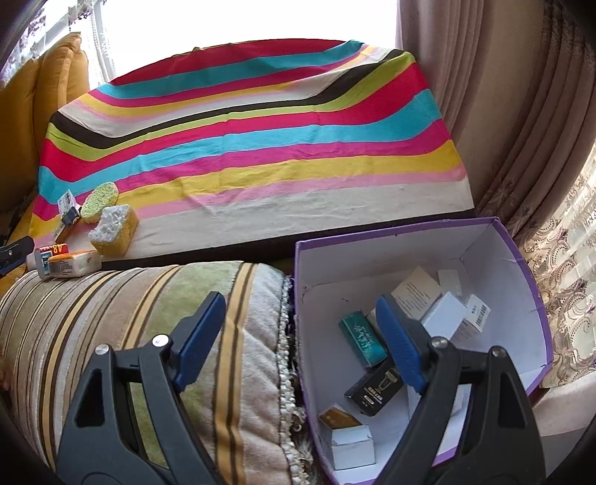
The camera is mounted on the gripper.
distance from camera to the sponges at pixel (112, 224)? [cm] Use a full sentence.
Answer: The distance from the camera to the sponges at pixel (112, 224) is 20.0cm.
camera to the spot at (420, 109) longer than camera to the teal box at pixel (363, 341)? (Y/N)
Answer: Y.
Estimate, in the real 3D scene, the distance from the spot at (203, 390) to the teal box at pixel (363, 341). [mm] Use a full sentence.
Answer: The teal box at pixel (363, 341) lies at a distance from the spot at (203, 390) of about 193mm.
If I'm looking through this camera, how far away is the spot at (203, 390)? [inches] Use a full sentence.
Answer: The spot at (203, 390) is at a depth of 3.6in.
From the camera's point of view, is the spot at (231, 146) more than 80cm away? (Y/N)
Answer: N.
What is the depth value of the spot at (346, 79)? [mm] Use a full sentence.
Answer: The depth of the spot at (346, 79) is 415mm.
